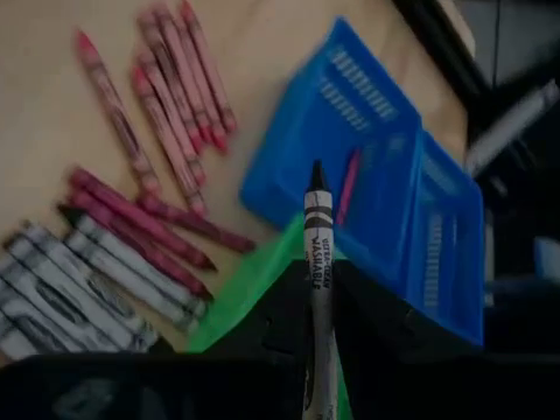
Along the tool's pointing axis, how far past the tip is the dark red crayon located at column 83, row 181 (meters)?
~0.078 m
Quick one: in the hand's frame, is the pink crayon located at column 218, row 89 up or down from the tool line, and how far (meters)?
Up: 0.047 m
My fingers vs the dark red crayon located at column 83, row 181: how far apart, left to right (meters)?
Left: 0.108 m
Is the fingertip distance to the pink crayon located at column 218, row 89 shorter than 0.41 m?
Yes
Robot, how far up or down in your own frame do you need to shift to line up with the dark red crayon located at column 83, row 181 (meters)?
Up: 0.008 m
